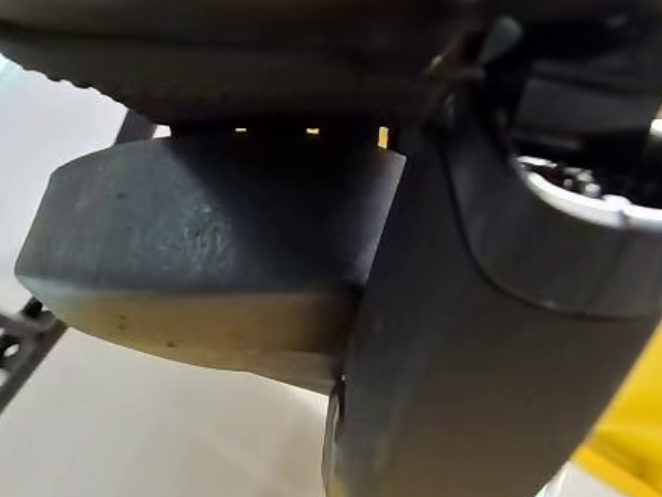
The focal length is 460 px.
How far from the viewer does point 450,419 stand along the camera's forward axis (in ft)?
0.228

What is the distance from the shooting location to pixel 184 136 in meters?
0.088

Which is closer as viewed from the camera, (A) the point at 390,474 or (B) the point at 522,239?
(B) the point at 522,239

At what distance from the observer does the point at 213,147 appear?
8.6 centimetres

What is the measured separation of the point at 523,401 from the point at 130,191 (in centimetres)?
7.9

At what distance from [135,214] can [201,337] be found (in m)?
0.027

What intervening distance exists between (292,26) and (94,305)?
0.222 ft

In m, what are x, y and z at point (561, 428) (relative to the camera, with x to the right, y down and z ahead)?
(0.032, 0.025, 0.067)

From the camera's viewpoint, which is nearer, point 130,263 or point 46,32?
point 46,32

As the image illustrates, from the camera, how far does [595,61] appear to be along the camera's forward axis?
2.08 inches

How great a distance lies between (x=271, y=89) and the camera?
0.197 feet

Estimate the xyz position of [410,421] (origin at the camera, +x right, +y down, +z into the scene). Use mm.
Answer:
(12, 26, 71)

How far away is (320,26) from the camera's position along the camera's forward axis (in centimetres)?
5.0

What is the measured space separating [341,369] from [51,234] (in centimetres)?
6.8

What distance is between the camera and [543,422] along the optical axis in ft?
0.220

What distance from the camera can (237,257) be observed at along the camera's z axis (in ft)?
0.265

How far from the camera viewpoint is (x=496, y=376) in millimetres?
64

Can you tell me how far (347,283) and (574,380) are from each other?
1.37 inches

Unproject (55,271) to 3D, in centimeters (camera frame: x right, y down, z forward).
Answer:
(-5.7, 0.5, 9.3)

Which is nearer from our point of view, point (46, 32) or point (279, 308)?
point (46, 32)
